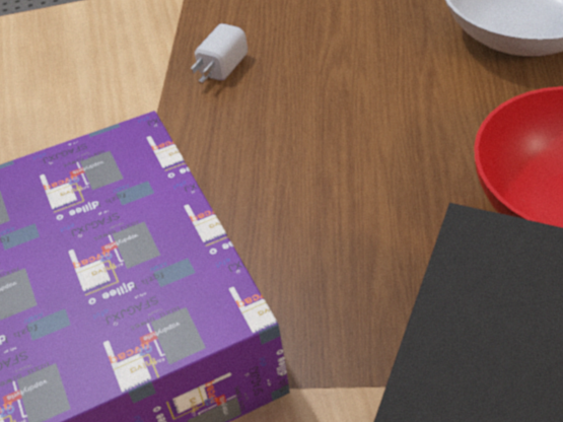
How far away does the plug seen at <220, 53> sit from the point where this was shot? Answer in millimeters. around 714mm
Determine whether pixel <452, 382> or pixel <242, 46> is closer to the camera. pixel <452, 382>
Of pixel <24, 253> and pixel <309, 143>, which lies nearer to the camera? pixel <24, 253>
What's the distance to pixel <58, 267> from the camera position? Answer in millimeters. around 496mm
